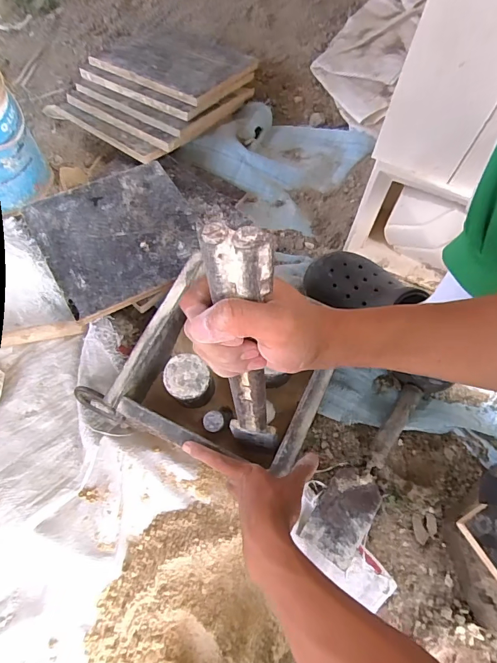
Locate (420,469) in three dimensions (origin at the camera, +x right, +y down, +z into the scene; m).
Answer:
(0.247, 0.198, 0.577)

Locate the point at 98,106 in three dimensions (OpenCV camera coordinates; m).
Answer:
(-0.275, -0.413, 0.740)

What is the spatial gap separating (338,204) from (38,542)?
0.703 metres

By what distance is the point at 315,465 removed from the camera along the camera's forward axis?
46.0 cm

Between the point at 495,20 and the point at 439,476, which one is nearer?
the point at 495,20

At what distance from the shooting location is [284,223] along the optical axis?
72.4 cm

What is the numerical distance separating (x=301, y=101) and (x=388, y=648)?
929 millimetres

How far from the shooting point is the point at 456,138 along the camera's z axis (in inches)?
18.08

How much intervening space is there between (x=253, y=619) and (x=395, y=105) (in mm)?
628

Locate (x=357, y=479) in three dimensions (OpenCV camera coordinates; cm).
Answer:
(15.3, 20.8, 56.6)

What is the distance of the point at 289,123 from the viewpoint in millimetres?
847

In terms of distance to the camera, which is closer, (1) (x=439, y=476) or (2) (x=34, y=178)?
(1) (x=439, y=476)

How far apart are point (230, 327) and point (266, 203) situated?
23.07 inches

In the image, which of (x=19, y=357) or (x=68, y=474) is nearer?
(x=68, y=474)

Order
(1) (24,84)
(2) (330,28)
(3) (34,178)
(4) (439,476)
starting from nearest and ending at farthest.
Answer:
(4) (439,476) < (3) (34,178) < (1) (24,84) < (2) (330,28)

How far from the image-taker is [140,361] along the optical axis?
0.506 meters

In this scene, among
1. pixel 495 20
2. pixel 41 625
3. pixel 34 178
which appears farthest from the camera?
pixel 34 178

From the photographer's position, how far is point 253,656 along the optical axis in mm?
471

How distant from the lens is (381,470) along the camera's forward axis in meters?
0.574

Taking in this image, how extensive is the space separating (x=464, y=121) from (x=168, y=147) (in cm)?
47.8

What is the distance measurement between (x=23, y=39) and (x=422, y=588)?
132.6 cm

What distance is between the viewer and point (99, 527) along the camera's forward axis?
53.4cm

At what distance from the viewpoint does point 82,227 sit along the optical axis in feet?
2.084
